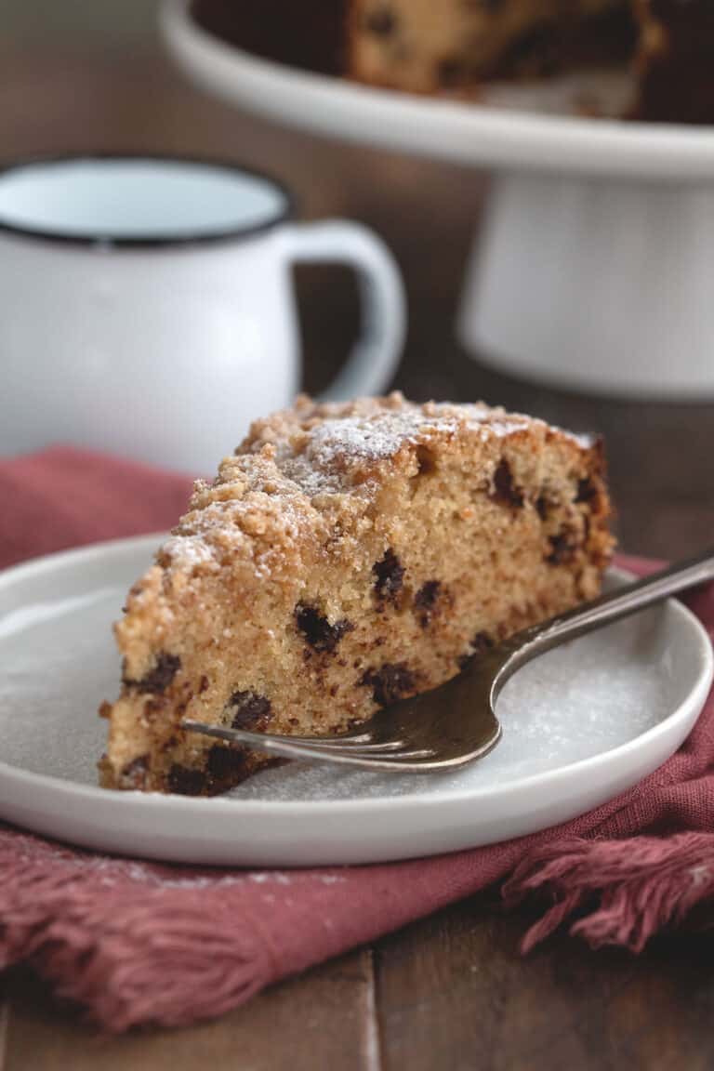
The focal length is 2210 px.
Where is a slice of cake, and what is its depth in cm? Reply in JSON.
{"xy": [345, 575], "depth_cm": 45.3}
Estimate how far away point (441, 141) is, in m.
0.582
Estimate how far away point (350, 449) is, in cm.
45.9
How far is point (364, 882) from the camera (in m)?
0.402
